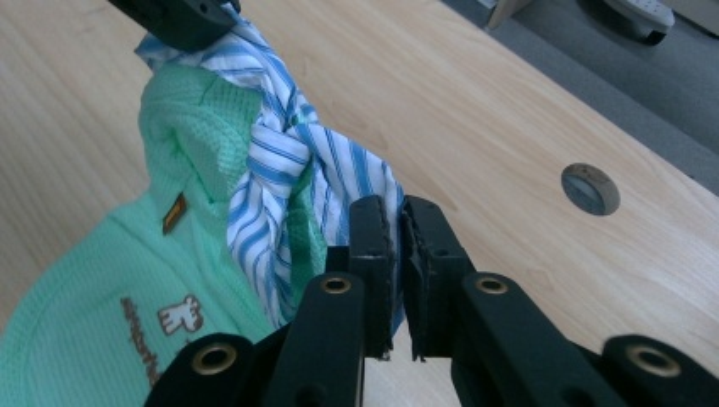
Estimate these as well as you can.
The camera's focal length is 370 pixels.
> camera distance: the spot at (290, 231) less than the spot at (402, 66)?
yes
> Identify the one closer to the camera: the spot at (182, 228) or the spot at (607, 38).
the spot at (182, 228)
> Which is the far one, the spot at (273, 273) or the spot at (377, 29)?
That's the spot at (377, 29).
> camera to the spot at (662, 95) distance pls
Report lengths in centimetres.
The spot at (662, 95) sits about 121.9 cm away.
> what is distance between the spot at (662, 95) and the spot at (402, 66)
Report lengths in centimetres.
Looks like 133.3 cm.
